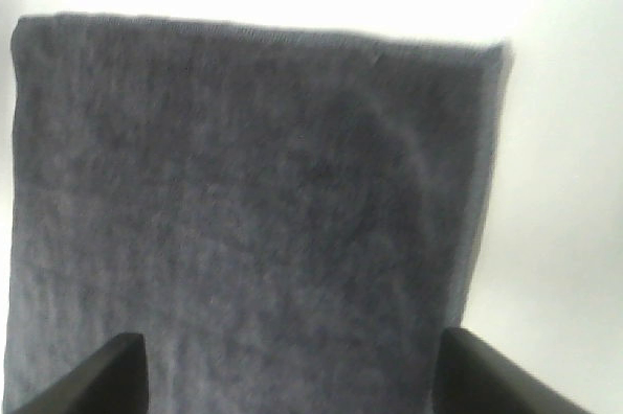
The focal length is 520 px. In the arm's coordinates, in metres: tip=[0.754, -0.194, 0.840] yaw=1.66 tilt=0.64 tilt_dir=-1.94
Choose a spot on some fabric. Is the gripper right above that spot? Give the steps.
Fabric: pixel (253, 198)
Spot straight below the gripper: (426, 291)
Offset right in the picture ~ -0.089 m
Offset up in the picture ~ 0.035 m
Picture right, in the arm's axes = (cos(yaw), sin(yaw)) = (cos(1.66), sin(1.66)) = (-0.089, 0.996)
Picture up, in the arm's axes = (-sin(yaw), cos(yaw)) = (-0.996, -0.089)
Move = offset right * picture right + offset up * picture up = -0.089 * (-0.089, 0.996) + 0.035 * (-0.996, -0.089) = (-0.027, -0.092) m
New position = tip + move = (0.754, -0.194) + (-0.027, -0.092) = (0.727, -0.286) m
Length of the move = sqrt((-0.027)**2 + (-0.092)**2) = 0.096 m
Lined up (within 0.02 m)? 0.096 >= 0.02, so no
